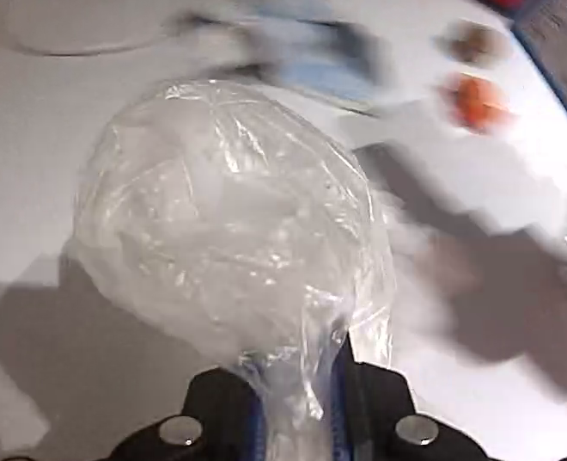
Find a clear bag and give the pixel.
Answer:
[219, 213]

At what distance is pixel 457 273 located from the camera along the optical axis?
26.3 cm

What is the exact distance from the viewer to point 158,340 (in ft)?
0.737

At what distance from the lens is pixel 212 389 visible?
0.093 m

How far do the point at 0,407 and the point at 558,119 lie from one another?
395 millimetres

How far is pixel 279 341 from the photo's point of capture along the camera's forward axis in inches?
4.45

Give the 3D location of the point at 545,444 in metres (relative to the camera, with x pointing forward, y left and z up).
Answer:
(0.212, -0.122, -0.102)

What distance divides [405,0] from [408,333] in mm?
307

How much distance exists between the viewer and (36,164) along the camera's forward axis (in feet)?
0.890

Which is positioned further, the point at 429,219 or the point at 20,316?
the point at 429,219

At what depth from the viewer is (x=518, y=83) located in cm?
37.0

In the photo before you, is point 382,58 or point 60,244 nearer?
point 60,244

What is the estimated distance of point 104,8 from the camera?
36.5cm

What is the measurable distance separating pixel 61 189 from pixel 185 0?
198 mm

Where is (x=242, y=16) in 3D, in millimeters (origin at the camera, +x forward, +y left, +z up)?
(373, 31, 159)

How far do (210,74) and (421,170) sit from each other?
0.480 ft

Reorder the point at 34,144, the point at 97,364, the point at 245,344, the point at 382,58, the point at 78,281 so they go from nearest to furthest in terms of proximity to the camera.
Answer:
the point at 245,344, the point at 97,364, the point at 78,281, the point at 34,144, the point at 382,58

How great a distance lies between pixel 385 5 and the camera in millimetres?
409
